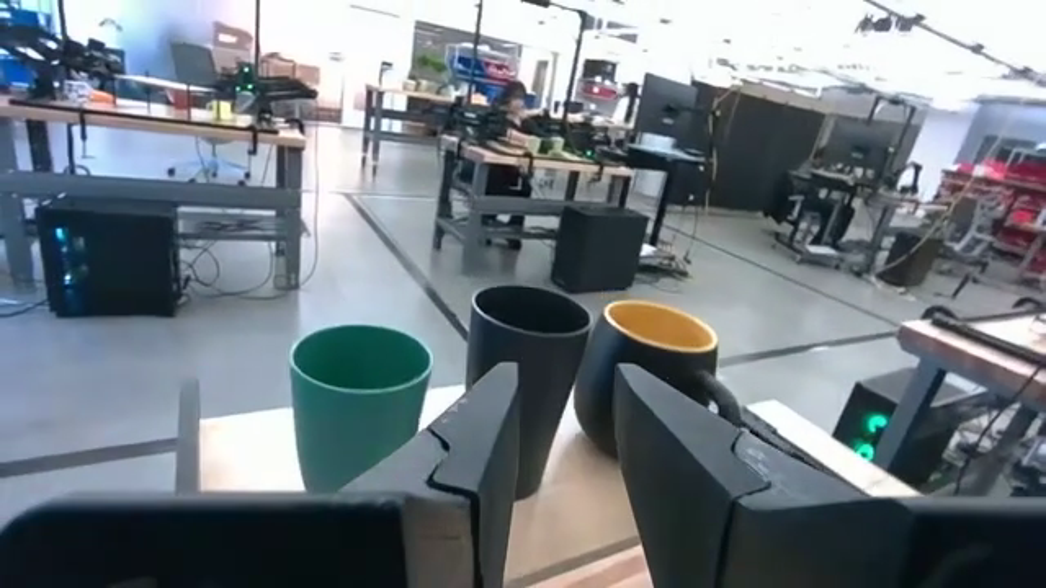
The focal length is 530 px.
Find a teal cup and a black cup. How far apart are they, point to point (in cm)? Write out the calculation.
Teal cup: pixel (362, 365), depth ≈ 33.3 cm
Black cup: pixel (549, 337), depth ≈ 30.2 cm
Offset across the image ≈ 11.9 cm
Depth offset = 33.3 − 30.2 = 3.1 cm
Straight-line distance = √(offset across the image² + depth offset²) = √(11.9² + 3.1²) = 12.3 cm
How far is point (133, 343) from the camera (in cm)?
240.9
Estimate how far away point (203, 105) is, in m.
2.788
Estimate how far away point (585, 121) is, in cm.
428.7
